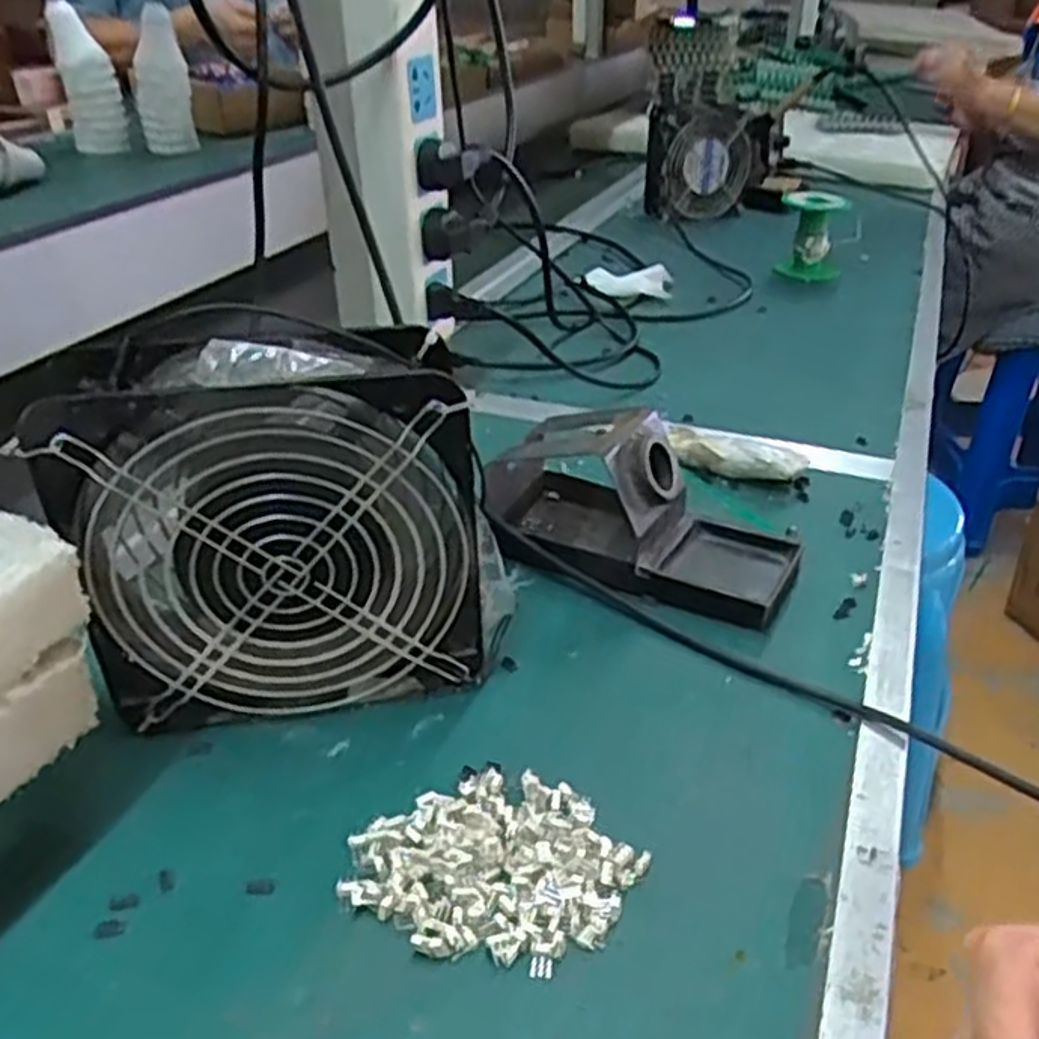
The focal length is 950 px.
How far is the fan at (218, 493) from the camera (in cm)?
38.3
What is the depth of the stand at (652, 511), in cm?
49.6
